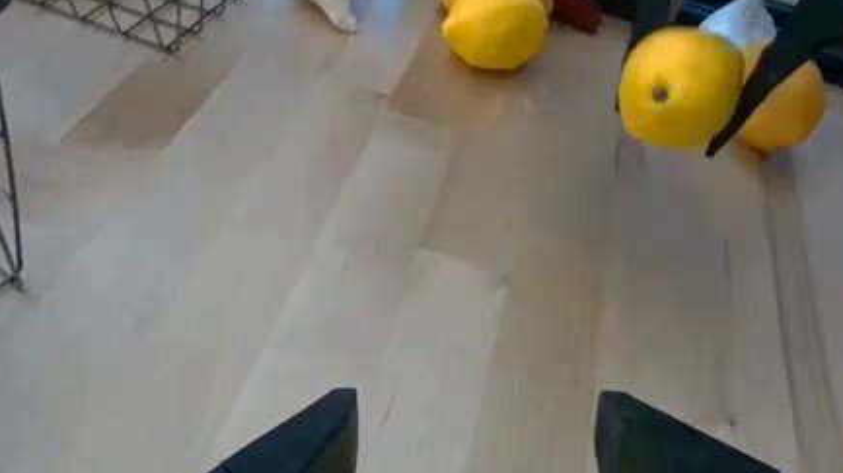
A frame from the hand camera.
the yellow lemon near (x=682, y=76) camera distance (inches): 10.5
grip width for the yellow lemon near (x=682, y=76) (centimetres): 4.9
